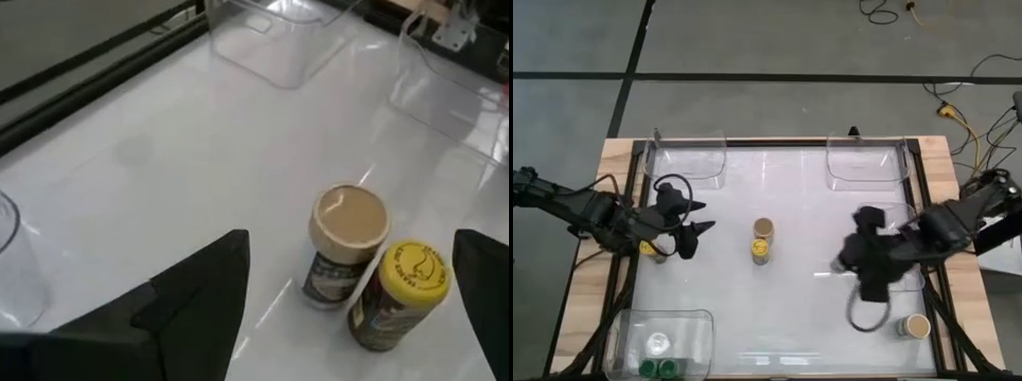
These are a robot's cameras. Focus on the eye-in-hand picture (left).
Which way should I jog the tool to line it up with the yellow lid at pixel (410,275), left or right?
Right
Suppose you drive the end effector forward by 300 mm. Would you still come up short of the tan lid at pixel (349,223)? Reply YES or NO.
NO
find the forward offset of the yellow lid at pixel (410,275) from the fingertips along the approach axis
0.141 m
